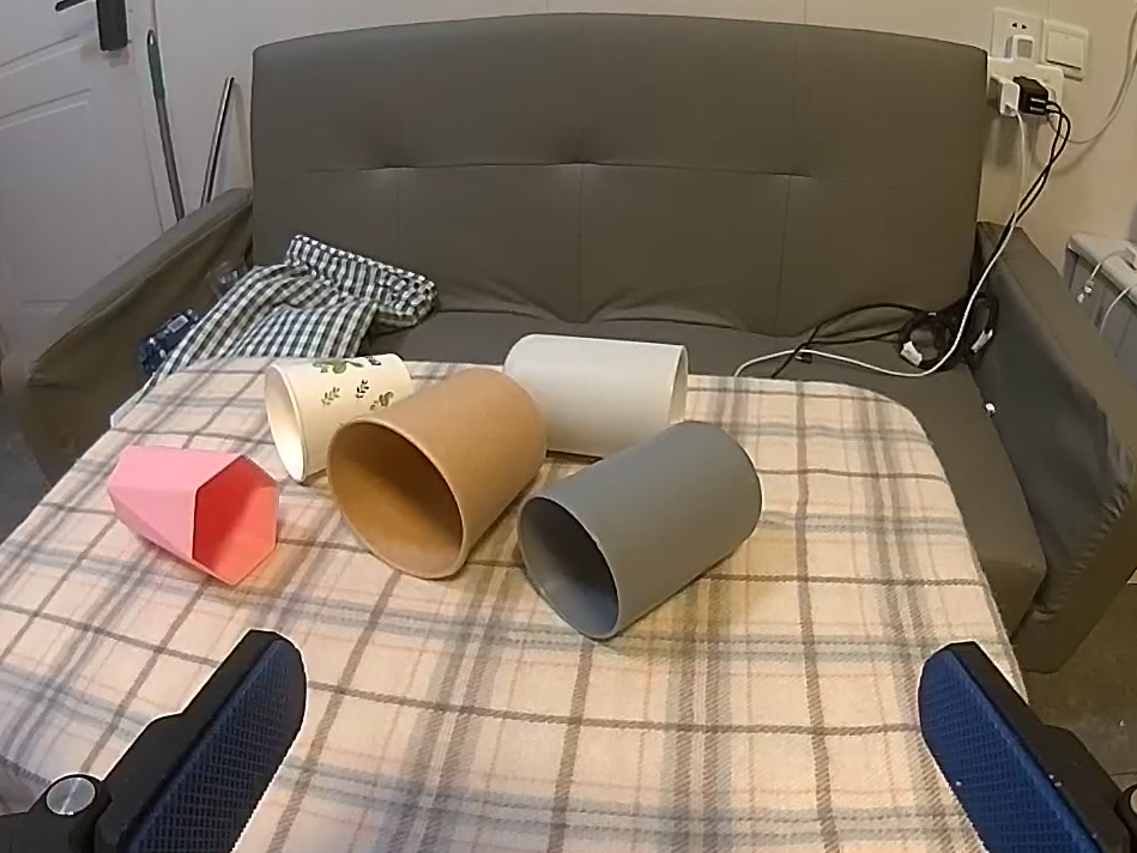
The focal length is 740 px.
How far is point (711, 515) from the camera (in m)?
0.326
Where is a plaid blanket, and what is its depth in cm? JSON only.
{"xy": [712, 804], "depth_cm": 25.4}
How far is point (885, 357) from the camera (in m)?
0.987
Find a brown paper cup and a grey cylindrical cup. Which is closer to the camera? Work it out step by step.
Brown paper cup: pixel (412, 501), depth ≈ 39.4 cm
Grey cylindrical cup: pixel (612, 539), depth ≈ 29.4 cm
Compare the depths: 29.4 < 39.4
Closer: grey cylindrical cup
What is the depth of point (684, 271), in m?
1.046
